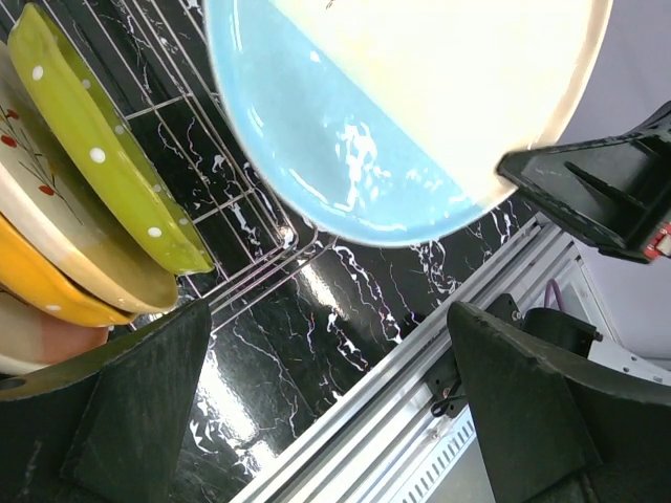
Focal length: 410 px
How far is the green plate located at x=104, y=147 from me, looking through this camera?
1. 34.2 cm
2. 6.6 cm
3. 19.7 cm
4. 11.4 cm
3
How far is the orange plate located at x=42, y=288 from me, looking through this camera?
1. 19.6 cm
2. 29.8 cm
1
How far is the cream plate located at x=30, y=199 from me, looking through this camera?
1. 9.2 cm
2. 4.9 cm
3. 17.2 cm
3
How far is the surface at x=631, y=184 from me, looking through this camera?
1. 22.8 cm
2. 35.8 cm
1
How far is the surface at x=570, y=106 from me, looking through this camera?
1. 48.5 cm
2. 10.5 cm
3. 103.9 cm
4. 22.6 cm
4
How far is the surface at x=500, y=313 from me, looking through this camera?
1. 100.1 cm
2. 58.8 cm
2
